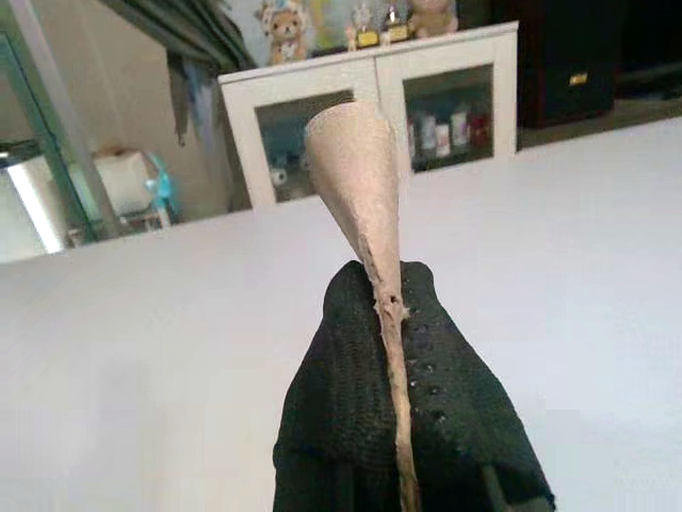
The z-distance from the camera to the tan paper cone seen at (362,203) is 9.1 cm.
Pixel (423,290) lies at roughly 7.9 cm from the camera.
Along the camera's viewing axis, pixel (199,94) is 107.8 cm out.
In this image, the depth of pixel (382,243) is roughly 8.4 cm.
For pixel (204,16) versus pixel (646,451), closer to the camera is pixel (646,451).
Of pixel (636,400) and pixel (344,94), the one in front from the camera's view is pixel (636,400).
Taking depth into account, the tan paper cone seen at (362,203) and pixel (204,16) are 111.2 cm apart.
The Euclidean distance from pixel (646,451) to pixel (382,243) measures 18.0 cm.
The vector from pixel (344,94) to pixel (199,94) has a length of 41.4 cm.
